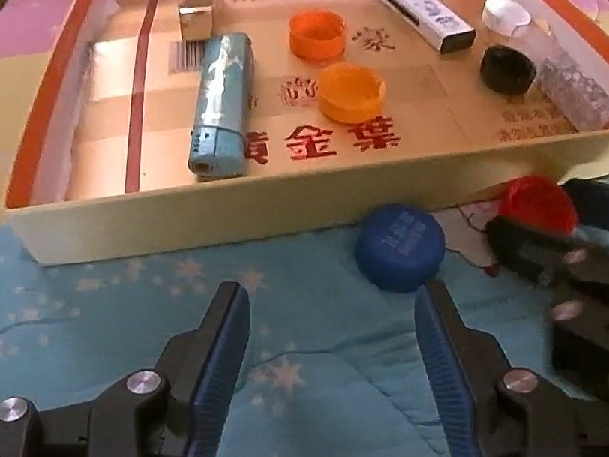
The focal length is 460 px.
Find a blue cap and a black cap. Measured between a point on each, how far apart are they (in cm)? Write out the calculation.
Blue cap: at (400, 240), depth ≈ 15.0 cm
Black cap: at (508, 70), depth ≈ 22.5 cm
Difference across the image ≈ 10.2 cm
Depth difference = 22.5 − 15.0 = 7.5 cm
Total distance = √(difference across the image² + depth difference²) = √(10.2² + 7.5²) = 12.7 cm
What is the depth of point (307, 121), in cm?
20.1
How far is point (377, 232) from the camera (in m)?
0.153
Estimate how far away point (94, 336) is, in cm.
12.8
